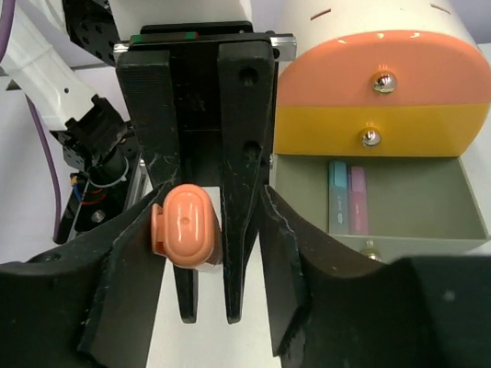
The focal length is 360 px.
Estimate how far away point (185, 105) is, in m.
0.166
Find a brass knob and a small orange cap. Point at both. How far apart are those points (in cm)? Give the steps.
Brass knob: pixel (384, 80), depth: about 33.7 cm
Small orange cap: pixel (185, 227), depth: about 10.3 cm
Offset across the image: about 18.1 cm
Depth offset = 33.7 - 10.3 = 23.4 cm
Total distance = sqrt(offset across the image^2 + depth offset^2) = sqrt(18.1^2 + 23.4^2) = 29.6 cm
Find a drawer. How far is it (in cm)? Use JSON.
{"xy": [424, 212], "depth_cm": 42.9}
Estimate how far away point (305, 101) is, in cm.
37.8
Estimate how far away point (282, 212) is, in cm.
11.2
